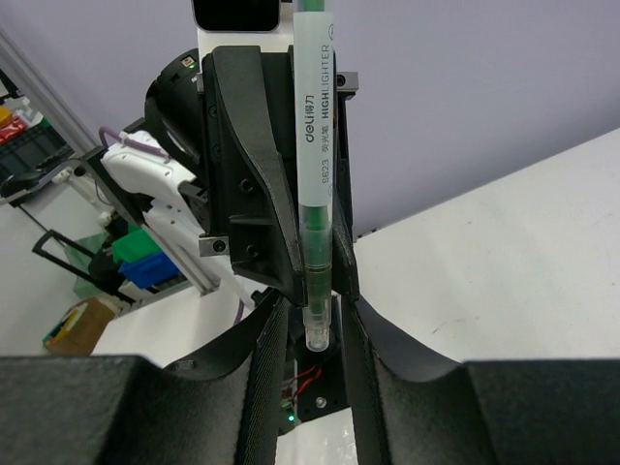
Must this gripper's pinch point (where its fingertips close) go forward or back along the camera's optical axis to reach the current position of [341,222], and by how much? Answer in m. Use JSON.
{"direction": "back", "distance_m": 0.026}

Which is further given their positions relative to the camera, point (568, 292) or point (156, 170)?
point (568, 292)

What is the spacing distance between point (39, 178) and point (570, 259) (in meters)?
0.942

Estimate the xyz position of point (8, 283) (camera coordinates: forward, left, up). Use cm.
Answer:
(219.9, 180.8, -26.3)

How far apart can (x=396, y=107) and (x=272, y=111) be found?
0.518 metres

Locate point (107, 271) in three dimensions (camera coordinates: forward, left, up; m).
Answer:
(1.638, 0.912, -0.144)

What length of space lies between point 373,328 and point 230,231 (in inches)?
3.61

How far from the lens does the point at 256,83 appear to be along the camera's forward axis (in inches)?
6.16

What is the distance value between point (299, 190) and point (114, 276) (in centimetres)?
181.4

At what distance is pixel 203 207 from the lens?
0.324m

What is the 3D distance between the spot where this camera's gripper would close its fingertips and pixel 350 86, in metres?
0.106

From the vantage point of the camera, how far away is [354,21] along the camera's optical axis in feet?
1.865

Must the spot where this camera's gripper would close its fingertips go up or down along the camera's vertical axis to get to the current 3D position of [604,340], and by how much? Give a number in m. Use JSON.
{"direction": "down", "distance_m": 0.089}

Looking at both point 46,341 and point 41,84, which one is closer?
point 41,84

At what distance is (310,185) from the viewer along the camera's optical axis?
107 millimetres

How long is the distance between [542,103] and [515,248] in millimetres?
288

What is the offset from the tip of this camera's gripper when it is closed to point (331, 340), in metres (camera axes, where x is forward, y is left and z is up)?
(0.382, -0.021, -0.124)

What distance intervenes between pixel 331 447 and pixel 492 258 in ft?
1.094

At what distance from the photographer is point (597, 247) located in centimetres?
47.8

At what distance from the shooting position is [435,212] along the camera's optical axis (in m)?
0.681

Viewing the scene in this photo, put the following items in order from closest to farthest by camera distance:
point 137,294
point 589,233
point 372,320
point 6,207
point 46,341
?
point 372,320
point 589,233
point 137,294
point 46,341
point 6,207

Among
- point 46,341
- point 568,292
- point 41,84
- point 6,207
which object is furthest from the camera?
point 6,207

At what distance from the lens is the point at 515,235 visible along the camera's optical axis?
555mm

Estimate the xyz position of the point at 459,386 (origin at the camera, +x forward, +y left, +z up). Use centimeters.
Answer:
(3.6, -1.4, -1.4)

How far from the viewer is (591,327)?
409 mm

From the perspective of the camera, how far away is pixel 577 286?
0.451 metres

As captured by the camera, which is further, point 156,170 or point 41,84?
point 41,84
